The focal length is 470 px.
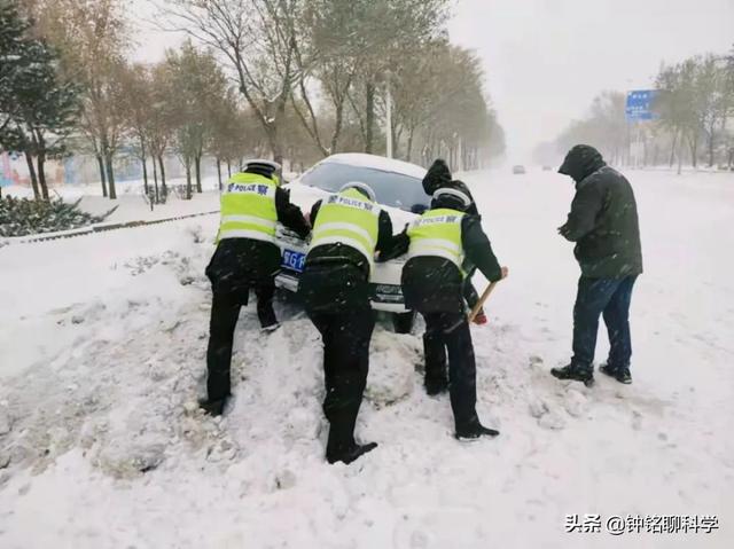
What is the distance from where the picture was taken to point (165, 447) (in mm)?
3352

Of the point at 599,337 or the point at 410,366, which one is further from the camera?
the point at 599,337

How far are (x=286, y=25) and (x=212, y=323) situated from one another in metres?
15.7

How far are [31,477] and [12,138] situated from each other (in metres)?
17.2

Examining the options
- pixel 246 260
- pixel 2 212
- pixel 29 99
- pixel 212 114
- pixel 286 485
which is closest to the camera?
pixel 286 485

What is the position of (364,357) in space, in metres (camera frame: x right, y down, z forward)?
(-0.02, 0.58, 3.30)

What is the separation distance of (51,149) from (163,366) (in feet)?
68.2

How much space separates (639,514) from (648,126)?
70775 millimetres

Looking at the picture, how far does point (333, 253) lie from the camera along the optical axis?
330cm

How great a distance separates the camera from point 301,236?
4.16 m

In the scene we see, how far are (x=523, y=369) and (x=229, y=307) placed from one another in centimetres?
268

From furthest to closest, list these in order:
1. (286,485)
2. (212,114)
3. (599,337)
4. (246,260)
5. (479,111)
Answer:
(479,111) → (212,114) → (599,337) → (246,260) → (286,485)

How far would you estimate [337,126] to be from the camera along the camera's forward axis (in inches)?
774

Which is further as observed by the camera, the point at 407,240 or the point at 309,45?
the point at 309,45

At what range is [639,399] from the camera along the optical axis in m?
3.95

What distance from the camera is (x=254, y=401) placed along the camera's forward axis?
3.75m

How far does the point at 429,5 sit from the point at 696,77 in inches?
1396

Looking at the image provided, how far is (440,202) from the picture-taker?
369cm

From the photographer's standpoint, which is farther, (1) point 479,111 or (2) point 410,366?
(1) point 479,111

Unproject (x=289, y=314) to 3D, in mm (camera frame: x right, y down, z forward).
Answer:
(-773, 401, 4734)

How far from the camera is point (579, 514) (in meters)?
2.81

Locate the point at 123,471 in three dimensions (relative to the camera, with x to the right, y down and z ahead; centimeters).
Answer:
(-163, 132, 317)

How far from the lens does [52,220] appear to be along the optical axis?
43.7ft
